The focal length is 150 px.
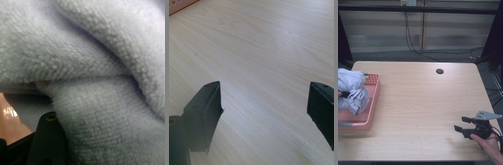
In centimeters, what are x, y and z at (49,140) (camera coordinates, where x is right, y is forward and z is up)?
(-1.3, 6.2, -2.4)

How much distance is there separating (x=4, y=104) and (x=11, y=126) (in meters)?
0.032

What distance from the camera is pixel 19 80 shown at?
6.4 centimetres

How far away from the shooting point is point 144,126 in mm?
61

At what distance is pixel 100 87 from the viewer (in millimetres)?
62

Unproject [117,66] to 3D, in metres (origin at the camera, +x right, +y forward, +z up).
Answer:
(0.014, 0.059, 0.006)

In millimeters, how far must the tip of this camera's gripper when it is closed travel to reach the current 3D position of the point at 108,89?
51

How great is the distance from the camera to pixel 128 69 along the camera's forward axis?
0.060 meters

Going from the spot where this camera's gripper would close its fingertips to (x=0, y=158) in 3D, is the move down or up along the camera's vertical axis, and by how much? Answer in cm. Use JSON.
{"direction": "down", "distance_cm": 2.1}

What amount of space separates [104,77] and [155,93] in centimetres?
2.2

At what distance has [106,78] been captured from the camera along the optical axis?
6.3cm

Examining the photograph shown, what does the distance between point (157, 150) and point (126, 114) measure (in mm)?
24

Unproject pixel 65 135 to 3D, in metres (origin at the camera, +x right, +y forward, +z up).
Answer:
(-0.007, 0.067, -0.024)

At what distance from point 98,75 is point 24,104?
5.3 centimetres

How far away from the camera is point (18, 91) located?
80 mm

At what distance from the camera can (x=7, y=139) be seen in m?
0.199

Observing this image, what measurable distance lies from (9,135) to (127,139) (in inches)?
7.23

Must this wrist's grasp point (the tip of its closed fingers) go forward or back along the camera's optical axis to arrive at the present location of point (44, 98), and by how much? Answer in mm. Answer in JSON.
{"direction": "back", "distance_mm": 22}

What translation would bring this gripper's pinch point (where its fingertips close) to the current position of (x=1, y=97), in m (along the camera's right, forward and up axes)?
(-0.131, 0.103, -0.012)

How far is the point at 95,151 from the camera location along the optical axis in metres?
0.063

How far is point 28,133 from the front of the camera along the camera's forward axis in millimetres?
206
